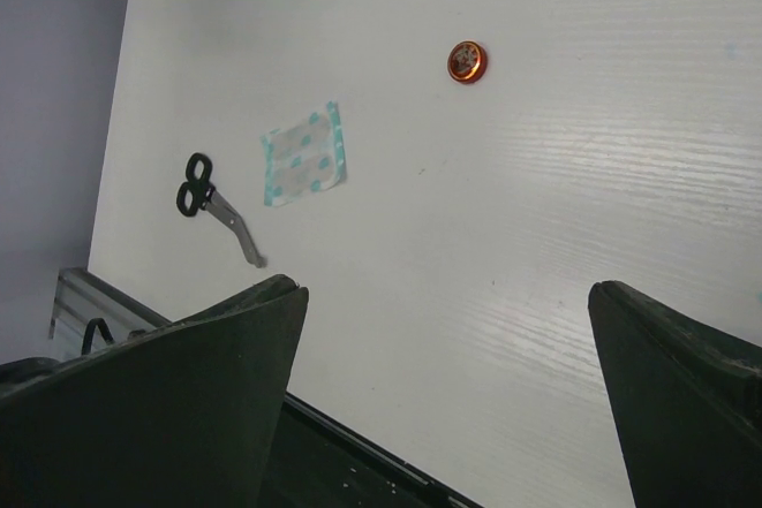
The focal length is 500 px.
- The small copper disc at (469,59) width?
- Roughly 1.0 inches.
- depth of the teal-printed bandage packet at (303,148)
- Somewhere near 15.7 inches.
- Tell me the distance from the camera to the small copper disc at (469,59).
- Around 12.3 inches.
